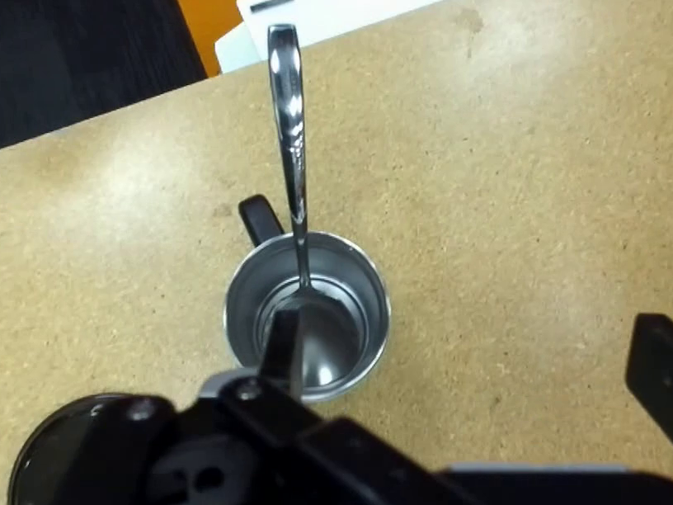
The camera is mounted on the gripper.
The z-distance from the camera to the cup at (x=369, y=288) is 34 cm.
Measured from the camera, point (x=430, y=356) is 42 cm away.
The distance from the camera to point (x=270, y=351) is 13 cm.
